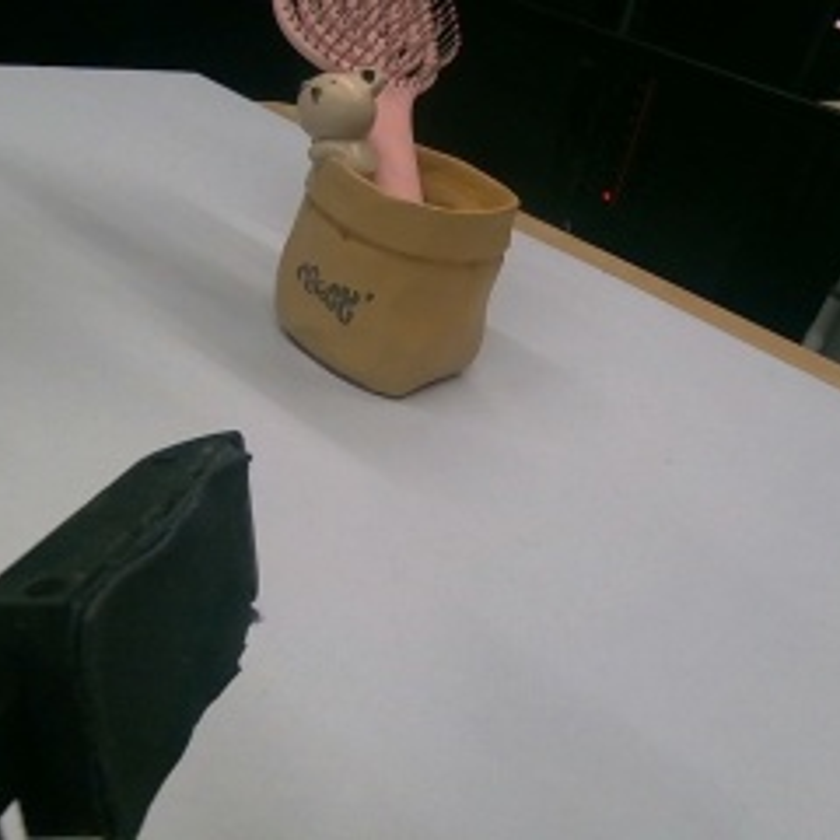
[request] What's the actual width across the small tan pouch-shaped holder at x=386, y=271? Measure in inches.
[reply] 3.0 in
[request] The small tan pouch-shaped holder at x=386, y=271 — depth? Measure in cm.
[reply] 26.5 cm
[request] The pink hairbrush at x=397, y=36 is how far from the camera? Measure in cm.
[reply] 29.9 cm
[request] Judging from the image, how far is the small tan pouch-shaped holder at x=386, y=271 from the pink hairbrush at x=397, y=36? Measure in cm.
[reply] 10.5 cm
